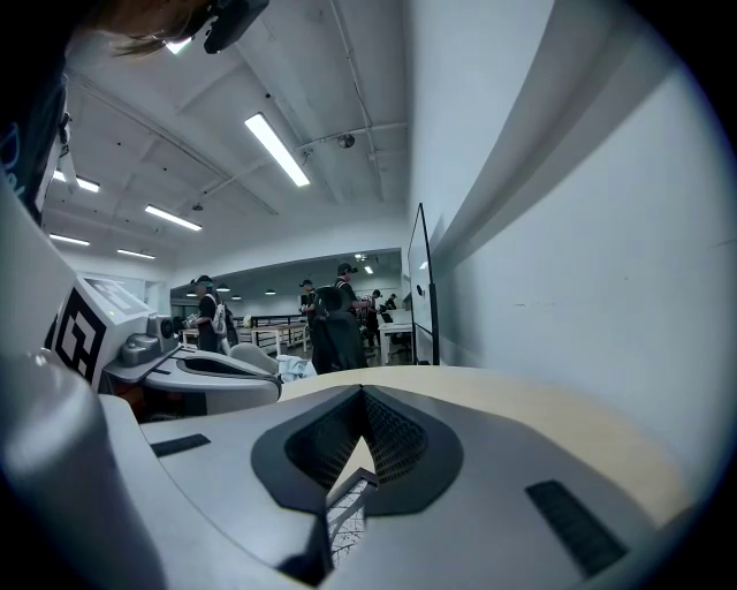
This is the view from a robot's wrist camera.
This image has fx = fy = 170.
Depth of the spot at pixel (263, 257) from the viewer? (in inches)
146.5 inches
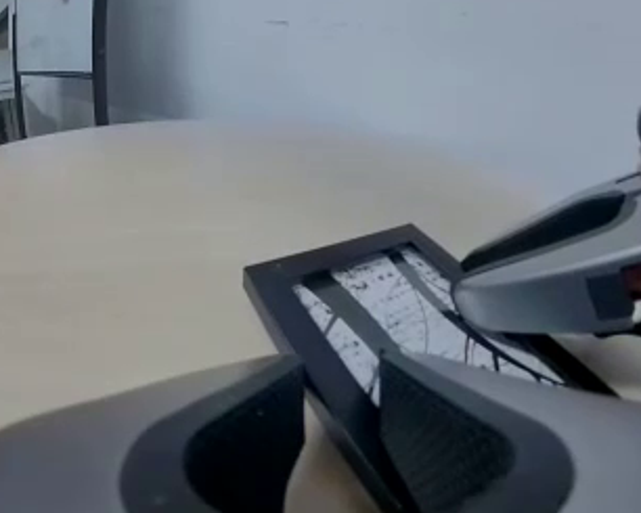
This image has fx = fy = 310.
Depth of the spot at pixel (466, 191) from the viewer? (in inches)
15.7 inches
